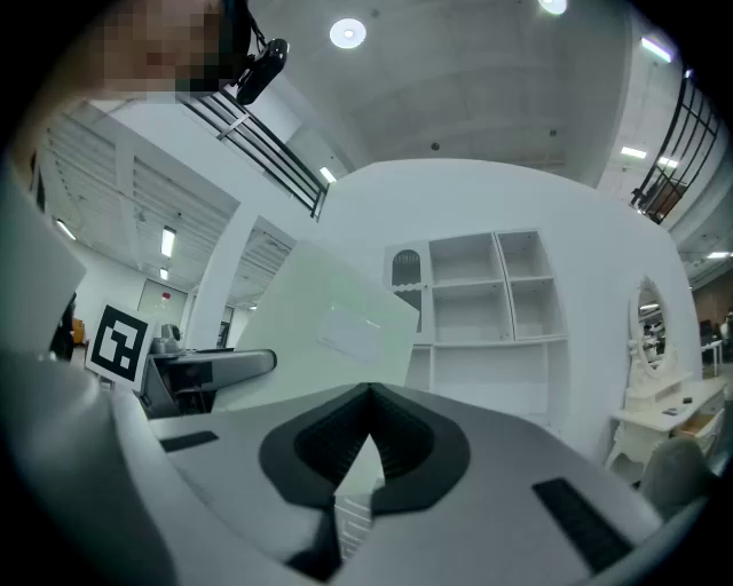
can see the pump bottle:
no
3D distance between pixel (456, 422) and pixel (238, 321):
7581 millimeters
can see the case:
yes
